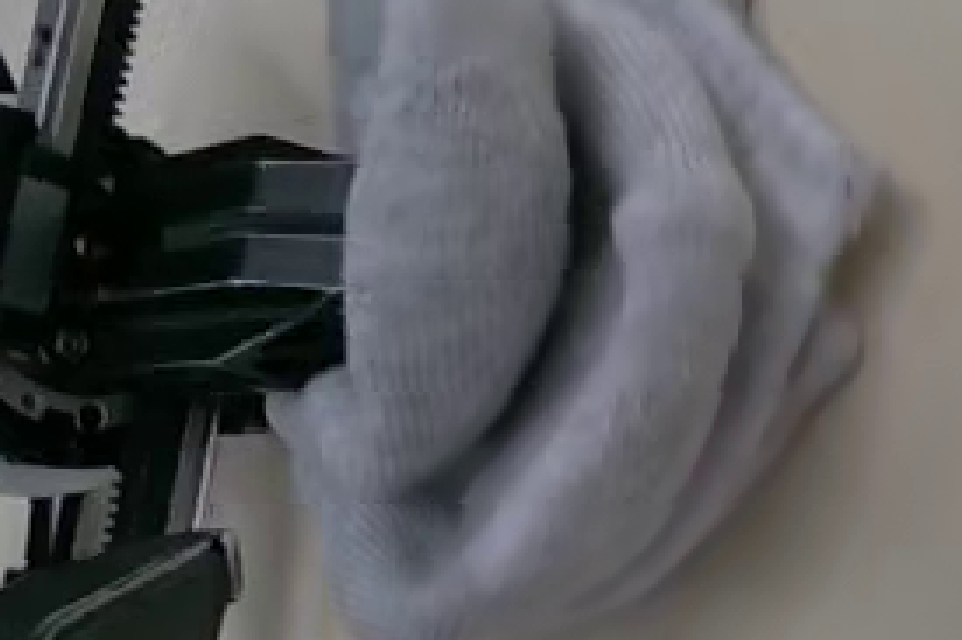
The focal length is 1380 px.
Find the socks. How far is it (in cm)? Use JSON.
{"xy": [554, 375], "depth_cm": 15.0}
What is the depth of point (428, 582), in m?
0.154
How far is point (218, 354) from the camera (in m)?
0.189
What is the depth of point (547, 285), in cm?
14.7
